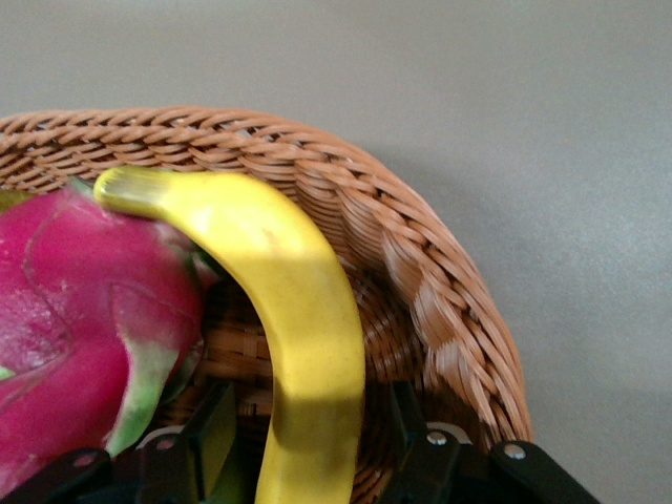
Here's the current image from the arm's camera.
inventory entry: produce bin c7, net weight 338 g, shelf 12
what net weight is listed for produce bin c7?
338 g

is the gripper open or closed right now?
the gripper is open.

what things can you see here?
a banana, a dragon fruit, a wicker basket and gripper jaws

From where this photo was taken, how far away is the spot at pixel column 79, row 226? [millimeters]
144

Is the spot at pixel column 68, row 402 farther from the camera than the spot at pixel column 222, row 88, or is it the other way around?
spot at pixel column 222, row 88

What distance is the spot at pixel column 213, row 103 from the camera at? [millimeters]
237

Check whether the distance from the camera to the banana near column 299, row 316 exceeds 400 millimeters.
No.

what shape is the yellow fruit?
it's long and curved.

